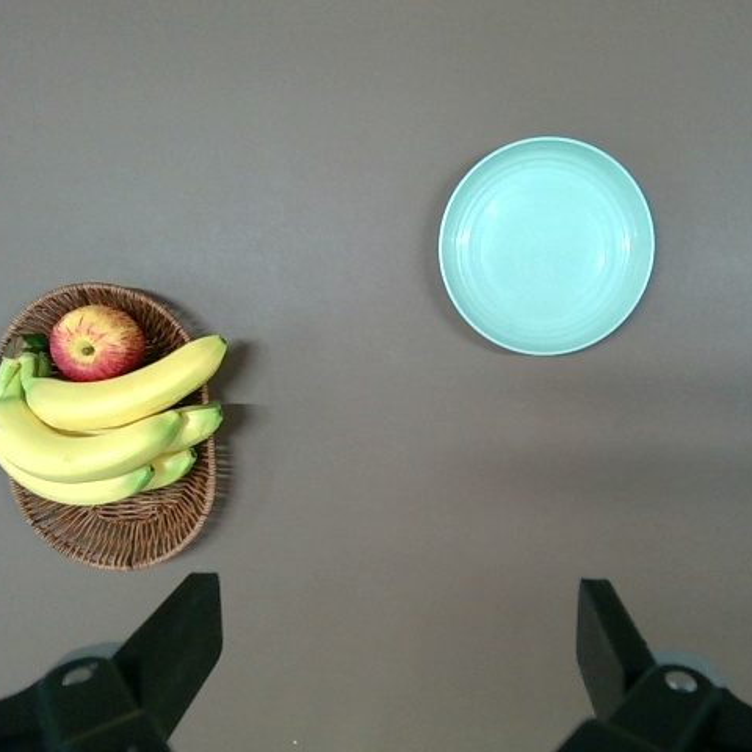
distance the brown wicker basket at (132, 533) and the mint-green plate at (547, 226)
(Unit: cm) 51.0 centimeters
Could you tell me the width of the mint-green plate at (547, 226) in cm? 19.8 centimeters
